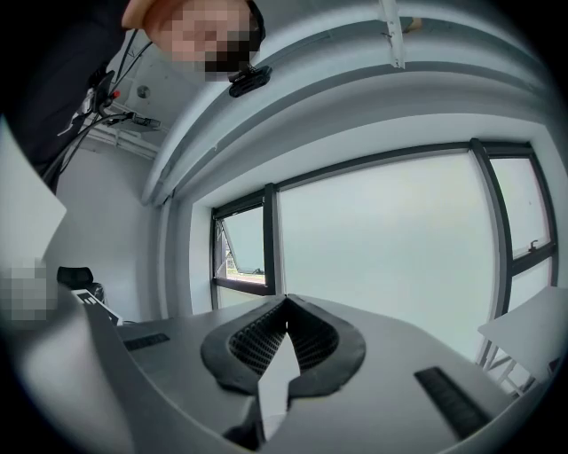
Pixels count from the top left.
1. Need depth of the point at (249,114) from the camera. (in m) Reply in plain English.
In camera coordinates, the point at (249,114) has a depth of 0.618 meters.
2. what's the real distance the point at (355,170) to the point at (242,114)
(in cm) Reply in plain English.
A straight line from the point at (355,170) to the point at (242,114) would be 79.0 centimeters long.
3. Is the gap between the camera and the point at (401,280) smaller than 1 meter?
yes
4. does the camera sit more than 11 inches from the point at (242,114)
yes
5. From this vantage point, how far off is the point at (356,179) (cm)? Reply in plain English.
Measured from the camera, the point at (356,179) is 81.3 centimeters away.
